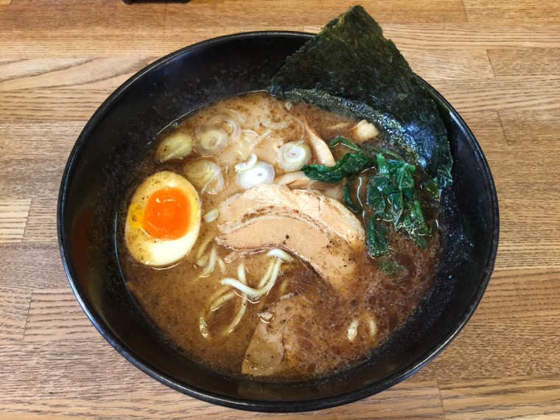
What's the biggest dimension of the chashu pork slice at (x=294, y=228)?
7.7 cm.

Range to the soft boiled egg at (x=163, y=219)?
31.4 cm.

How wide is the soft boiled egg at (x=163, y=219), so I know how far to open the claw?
3.8 cm.

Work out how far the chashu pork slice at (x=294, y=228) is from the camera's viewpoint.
31.4 cm.

